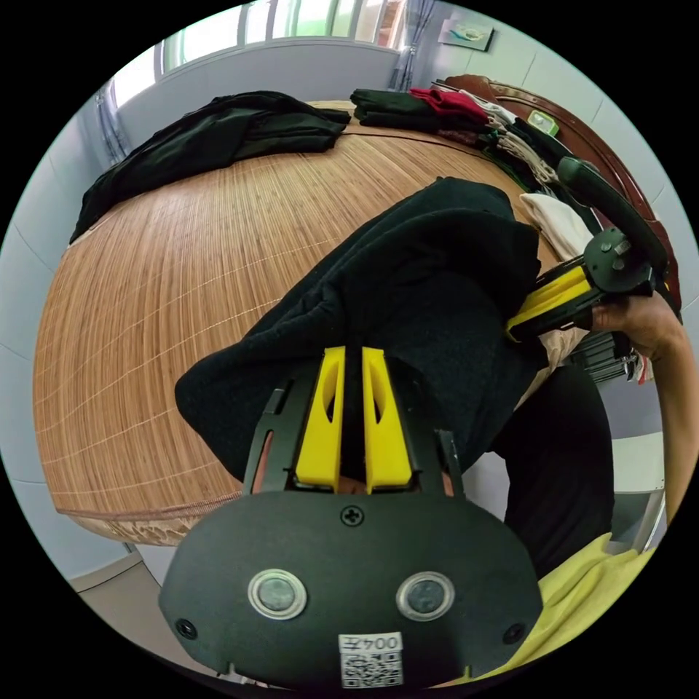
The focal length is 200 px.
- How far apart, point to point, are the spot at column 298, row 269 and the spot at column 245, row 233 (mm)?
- around 142 mm
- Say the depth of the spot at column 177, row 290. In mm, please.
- around 249 mm
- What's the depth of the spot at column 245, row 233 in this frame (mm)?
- around 292 mm
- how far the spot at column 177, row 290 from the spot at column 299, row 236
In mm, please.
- around 222 mm
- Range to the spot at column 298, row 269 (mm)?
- around 276 mm
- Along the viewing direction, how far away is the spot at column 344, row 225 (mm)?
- around 316 mm
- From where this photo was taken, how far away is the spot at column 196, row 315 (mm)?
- around 241 mm
